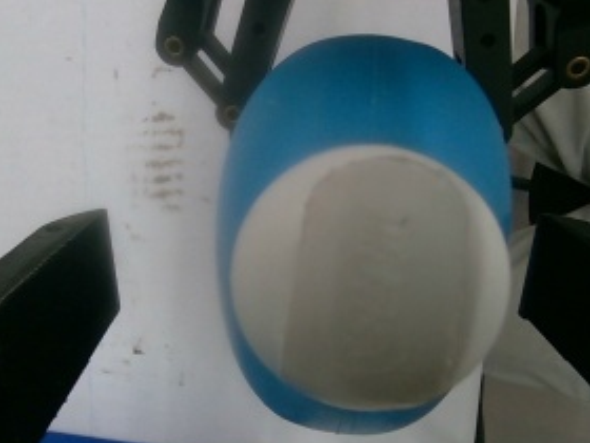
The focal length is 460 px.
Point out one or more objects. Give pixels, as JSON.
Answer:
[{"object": "bottle", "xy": [363, 224]}]

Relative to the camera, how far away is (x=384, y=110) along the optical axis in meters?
0.059

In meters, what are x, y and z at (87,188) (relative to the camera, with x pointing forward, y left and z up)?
(0.340, 0.158, 0.025)

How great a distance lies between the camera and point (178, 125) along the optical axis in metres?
0.329

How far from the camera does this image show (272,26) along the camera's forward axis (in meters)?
0.099

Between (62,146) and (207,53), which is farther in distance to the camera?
(62,146)

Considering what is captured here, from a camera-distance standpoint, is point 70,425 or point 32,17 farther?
point 70,425

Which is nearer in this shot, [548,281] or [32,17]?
[548,281]

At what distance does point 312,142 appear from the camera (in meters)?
0.060

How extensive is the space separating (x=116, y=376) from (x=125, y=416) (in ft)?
0.111

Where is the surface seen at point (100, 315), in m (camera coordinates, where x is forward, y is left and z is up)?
(0.109, 0.047, -0.023)

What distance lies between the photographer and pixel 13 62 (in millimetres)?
334

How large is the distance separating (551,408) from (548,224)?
104.5 cm

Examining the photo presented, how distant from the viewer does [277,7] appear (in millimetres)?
97

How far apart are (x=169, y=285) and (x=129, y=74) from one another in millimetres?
159

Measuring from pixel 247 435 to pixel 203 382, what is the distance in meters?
0.053

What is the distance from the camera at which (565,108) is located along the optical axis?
426 millimetres

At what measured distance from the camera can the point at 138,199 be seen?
338 mm
